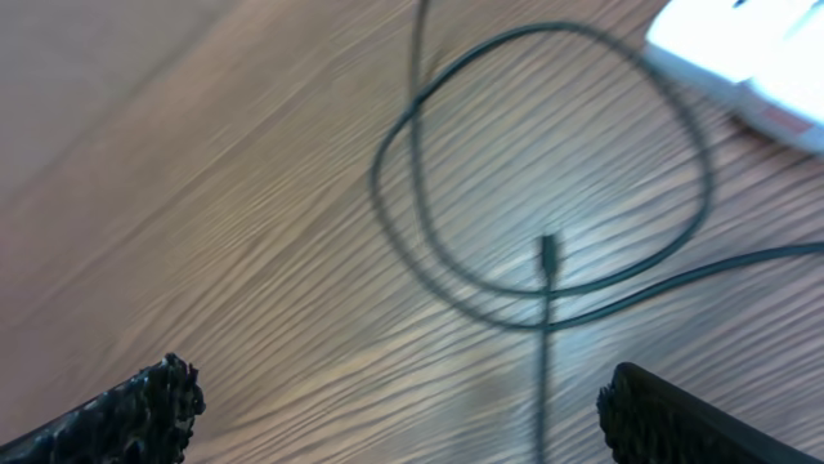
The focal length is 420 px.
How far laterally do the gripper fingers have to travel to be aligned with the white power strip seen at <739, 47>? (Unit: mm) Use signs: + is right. +165
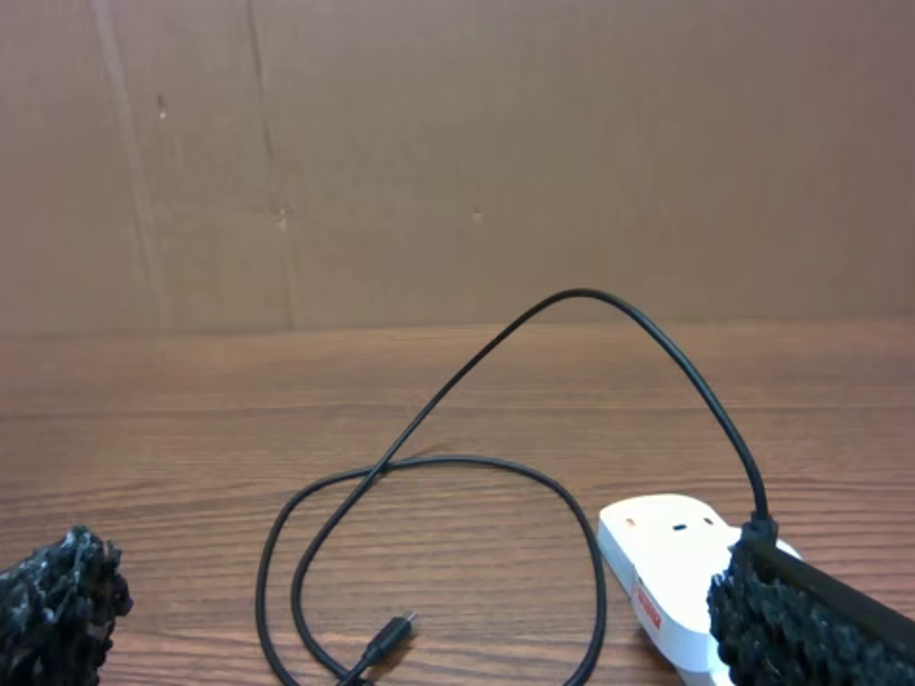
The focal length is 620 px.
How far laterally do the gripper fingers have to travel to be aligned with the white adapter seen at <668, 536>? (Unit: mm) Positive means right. +123
